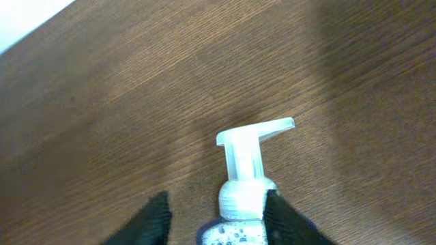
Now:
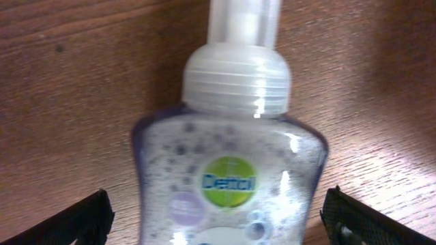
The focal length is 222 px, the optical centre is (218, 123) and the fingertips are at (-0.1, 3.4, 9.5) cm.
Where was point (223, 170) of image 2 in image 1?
out of view
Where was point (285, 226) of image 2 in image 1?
out of view
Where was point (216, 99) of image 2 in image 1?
[233, 213]
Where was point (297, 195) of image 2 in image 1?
out of view
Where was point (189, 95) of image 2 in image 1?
[221, 212]
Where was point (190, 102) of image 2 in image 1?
[222, 215]
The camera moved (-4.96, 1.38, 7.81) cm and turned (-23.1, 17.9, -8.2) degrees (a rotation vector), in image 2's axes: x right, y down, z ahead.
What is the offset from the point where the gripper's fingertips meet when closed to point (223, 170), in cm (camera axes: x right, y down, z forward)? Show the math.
In image 1: out of view, so can't triangulate
Depth by eye ≈ 8.7 cm
Right of the camera = (x − centre x) × depth / focal length = (223 − 218) × 8.7 / 222 = 0.2 cm
Down from the camera = (y − centre y) × depth / focal length = (170 − 123) × 8.7 / 222 = 1.8 cm
From the fingertips = (right, down, depth) − fingertips = (0.2, 1.8, 8.7) − (-0.1, 3.4, 9.5) = (0.3, -1.6, -0.8) cm
Between the fingers? maybe
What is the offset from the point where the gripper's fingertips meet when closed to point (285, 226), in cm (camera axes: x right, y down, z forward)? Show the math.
In image 1: out of view, so can't triangulate
Depth by eye ≈ 9.5 cm
Right of the camera = (x − centre x) × depth / focal length = (285 − 218) × 9.5 / 222 = 2.9 cm
Down from the camera = (y − centre y) × depth / focal length = (226 − 123) × 9.5 / 222 = 4.4 cm
From the fingertips = (right, down, depth) − fingertips = (2.9, 4.4, 9.5) − (-0.1, 3.4, 9.5) = (3.0, 1.0, 0.0) cm
Between the fingers? maybe
